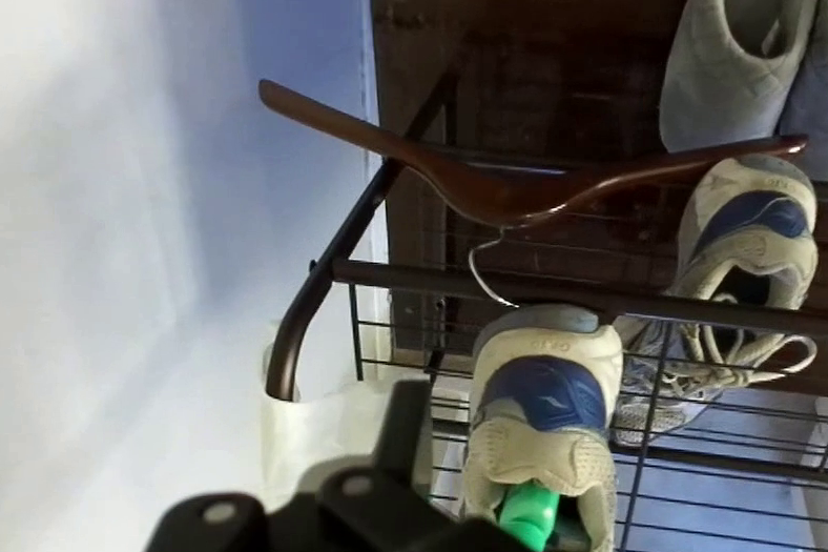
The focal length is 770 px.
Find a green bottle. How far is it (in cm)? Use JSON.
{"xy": [529, 516], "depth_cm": 37.6}
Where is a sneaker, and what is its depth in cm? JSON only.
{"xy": [544, 423], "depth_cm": 37.6}
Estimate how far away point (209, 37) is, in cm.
85.7
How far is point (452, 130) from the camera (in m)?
0.73
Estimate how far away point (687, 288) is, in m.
0.53
